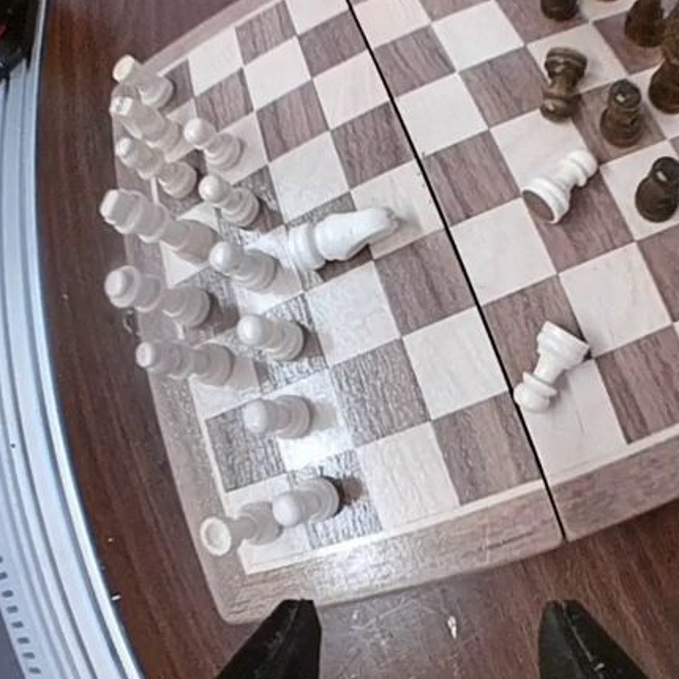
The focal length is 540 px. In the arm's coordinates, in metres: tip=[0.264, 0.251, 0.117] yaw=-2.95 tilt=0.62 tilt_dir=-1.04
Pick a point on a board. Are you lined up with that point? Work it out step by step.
Board: at (371, 87)
Going straight down, the gripper lands at: (484, 545)
Error right in the image ~ -0.039 m
Error up in the image ~ 0.176 m
Image right, in the arm's axes = (cos(yaw), sin(yaw)) = (cos(-2.95), sin(-2.95)) = (-0.982, -0.190)
Image up, in the arm's axes = (-sin(yaw), cos(yaw)) = (0.190, -0.982)
Move = error right * image right + error up * image up = -0.039 * (-0.982, -0.190) + 0.176 * (0.190, -0.982) = (0.072, -0.165) m
Target = tip + move = (0.264, 0.251) + (0.072, -0.165) = (0.336, 0.086) m
Length of the move = sqrt(0.072**2 + (-0.165)**2) = 0.180 m
Lined up (within 0.02 m)? 0.180 >= 0.02, so no
